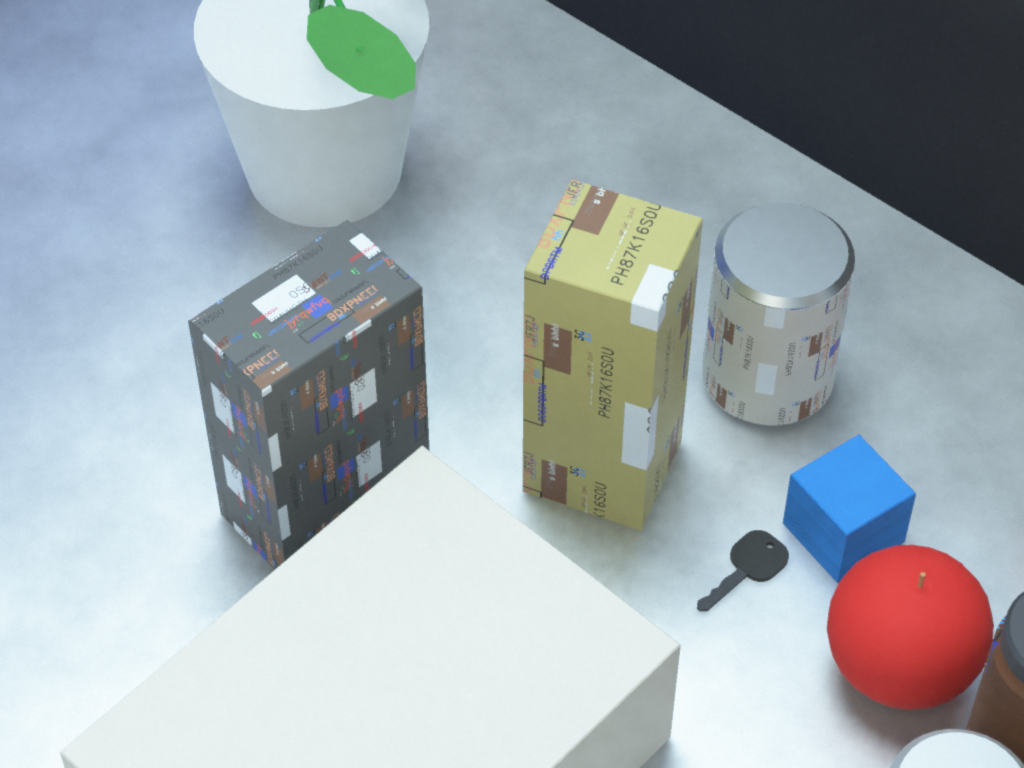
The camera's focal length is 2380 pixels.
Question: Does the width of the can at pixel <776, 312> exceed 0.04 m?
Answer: yep

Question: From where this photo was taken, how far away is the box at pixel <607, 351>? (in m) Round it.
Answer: ~1.2 m

